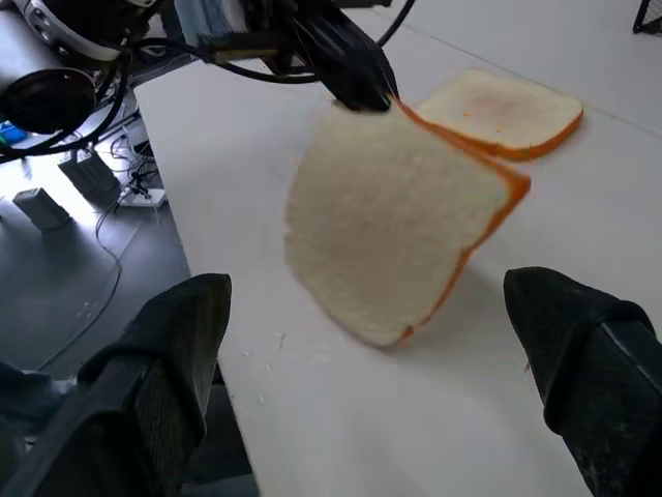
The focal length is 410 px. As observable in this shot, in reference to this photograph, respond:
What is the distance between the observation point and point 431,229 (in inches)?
8.08

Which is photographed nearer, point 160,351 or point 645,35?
point 160,351

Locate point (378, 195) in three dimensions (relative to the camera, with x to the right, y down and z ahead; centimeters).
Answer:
(2.7, -2.9, 21.9)

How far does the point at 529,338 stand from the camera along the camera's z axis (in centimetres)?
9.0

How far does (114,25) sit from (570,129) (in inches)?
14.23

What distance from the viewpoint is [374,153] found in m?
0.211

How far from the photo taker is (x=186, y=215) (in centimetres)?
39.9

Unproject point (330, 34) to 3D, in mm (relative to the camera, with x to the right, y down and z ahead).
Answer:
(1, -108, 205)

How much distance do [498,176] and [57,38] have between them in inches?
11.03

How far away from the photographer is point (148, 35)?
29.4cm

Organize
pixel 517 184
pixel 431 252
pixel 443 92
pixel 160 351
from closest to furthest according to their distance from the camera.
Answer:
pixel 160 351, pixel 517 184, pixel 431 252, pixel 443 92

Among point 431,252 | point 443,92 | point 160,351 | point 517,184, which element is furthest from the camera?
point 443,92

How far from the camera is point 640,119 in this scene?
350 millimetres

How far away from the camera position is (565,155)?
1.111 feet

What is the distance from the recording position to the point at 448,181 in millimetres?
192

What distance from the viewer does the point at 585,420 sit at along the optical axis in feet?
0.228

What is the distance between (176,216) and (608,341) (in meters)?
0.393

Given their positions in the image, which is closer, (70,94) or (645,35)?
(70,94)

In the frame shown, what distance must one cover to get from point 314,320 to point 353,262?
0.190ft

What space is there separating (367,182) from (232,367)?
0.152 metres

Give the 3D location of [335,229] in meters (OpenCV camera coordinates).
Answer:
(0.005, -0.012, 0.246)

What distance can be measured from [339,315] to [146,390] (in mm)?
219

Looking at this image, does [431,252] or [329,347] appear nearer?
[431,252]
